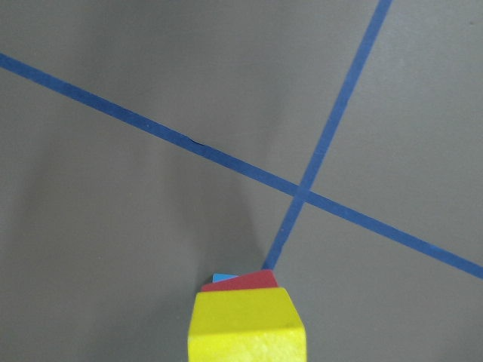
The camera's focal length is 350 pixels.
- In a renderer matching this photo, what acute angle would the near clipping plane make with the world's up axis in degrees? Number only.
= 85
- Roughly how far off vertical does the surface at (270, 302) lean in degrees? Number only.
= 1
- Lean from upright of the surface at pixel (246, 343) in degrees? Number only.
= 79
